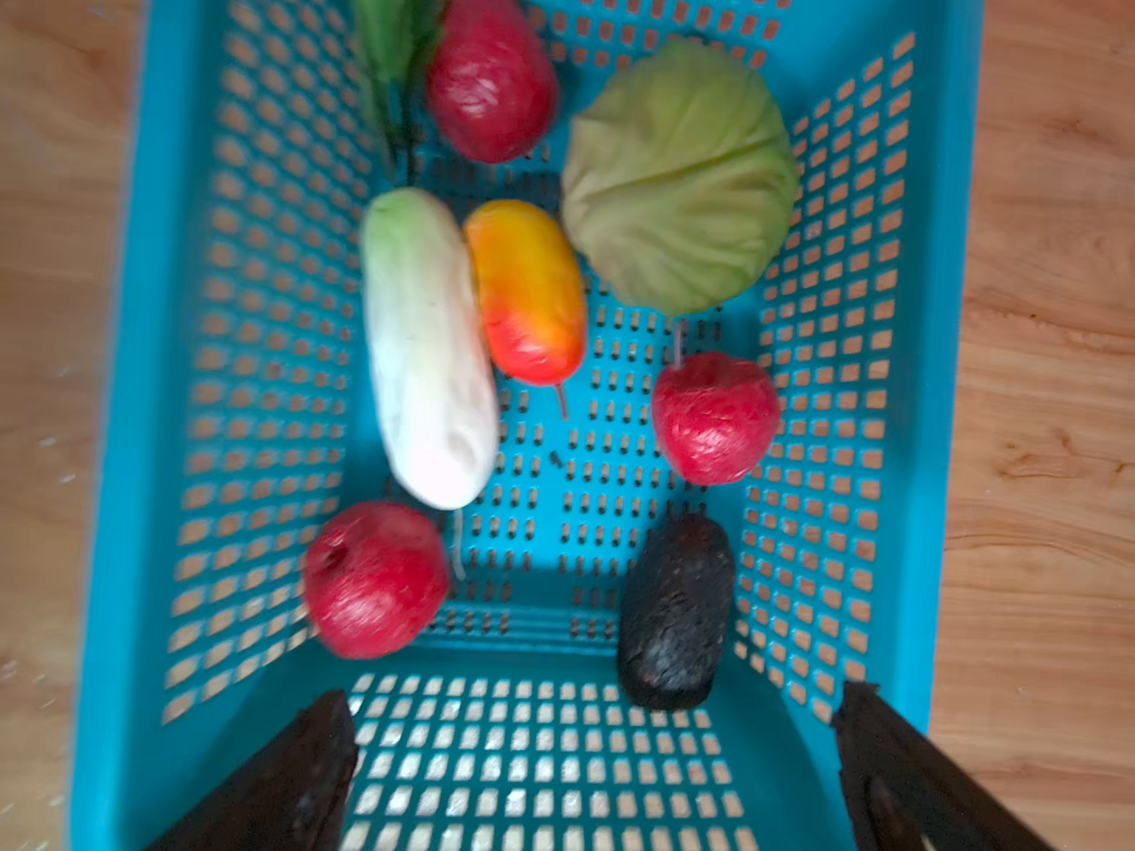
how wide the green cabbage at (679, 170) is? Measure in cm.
9.4 cm
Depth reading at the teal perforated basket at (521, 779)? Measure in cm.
19.6 cm
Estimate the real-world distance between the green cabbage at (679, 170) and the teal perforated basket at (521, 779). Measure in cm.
22.7 cm
